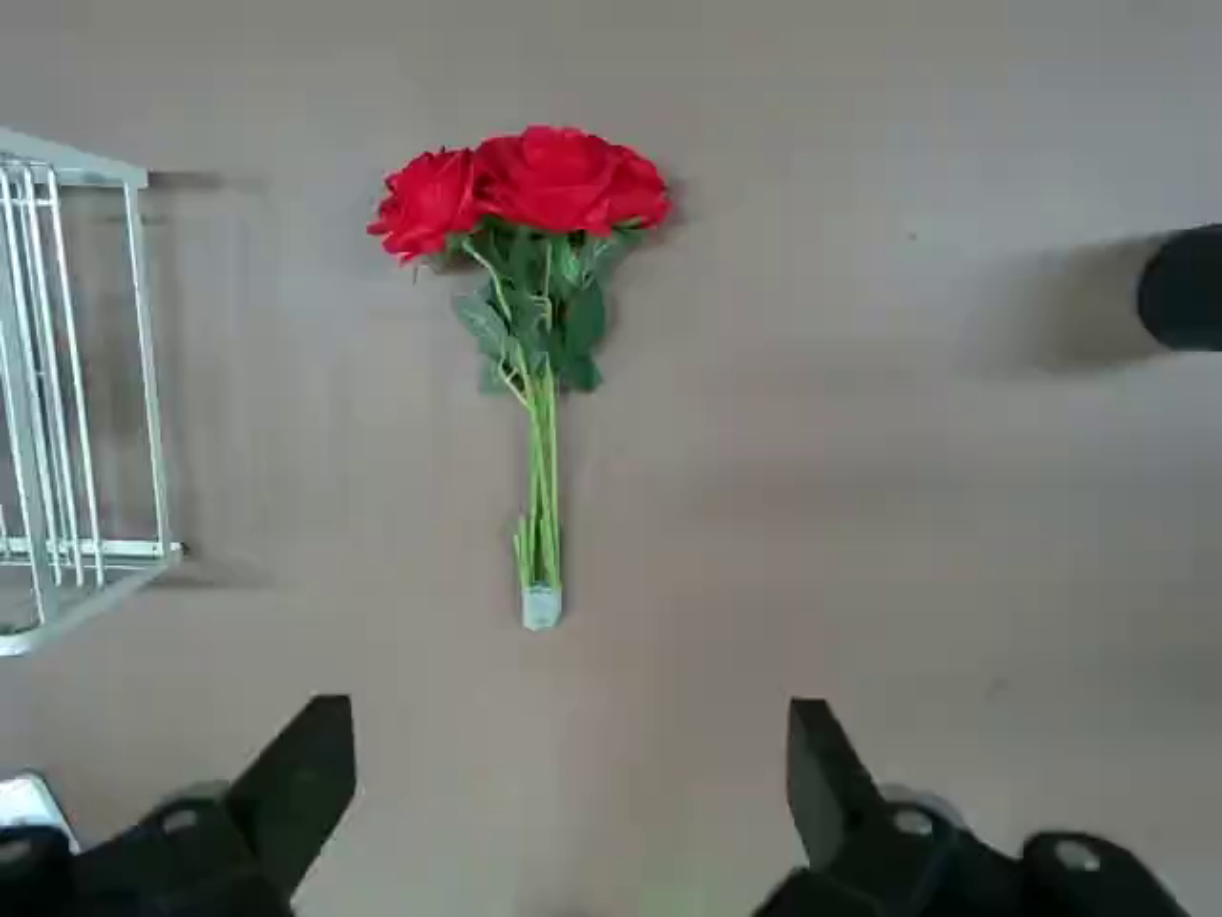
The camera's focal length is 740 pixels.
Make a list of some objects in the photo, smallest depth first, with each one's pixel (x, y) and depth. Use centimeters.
1. red rose bouquet: [547, 213], 47.8 cm
2. black cylinder: [1180, 287], 54.9 cm
3. white wire rack: [69, 554], 61.4 cm

